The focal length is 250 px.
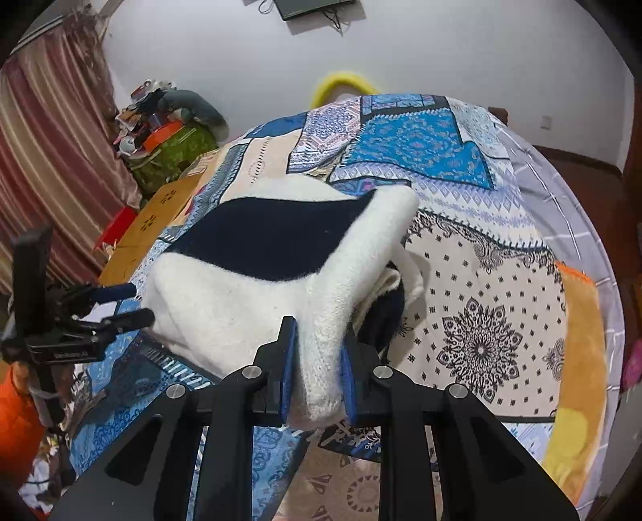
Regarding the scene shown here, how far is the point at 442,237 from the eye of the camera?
243mm

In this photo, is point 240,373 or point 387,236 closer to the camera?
point 240,373

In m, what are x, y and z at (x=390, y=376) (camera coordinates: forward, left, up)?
(0.073, -0.025, -0.037)

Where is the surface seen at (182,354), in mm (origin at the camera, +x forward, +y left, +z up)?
(189, 117, -79)

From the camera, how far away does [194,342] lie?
139 millimetres

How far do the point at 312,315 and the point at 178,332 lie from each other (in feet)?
0.396

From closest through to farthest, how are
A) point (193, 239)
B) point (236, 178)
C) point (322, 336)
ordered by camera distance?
1. point (322, 336)
2. point (193, 239)
3. point (236, 178)

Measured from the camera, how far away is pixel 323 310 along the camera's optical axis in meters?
0.109

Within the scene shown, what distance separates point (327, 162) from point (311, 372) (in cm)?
46.7

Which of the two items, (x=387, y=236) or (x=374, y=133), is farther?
(x=374, y=133)

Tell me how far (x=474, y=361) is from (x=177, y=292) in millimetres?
266

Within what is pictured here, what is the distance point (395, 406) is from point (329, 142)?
585 millimetres

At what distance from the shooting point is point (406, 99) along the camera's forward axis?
1.614 ft

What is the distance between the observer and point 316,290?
0.122 metres

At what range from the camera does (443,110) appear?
418 millimetres

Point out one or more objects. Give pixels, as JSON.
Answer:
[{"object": "yellow ring", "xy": [341, 86]}, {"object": "orange cloth", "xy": [578, 361]}, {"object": "striped curtain", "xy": [52, 168]}]

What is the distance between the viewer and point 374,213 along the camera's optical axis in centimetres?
14.5

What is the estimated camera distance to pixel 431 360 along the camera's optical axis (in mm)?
190
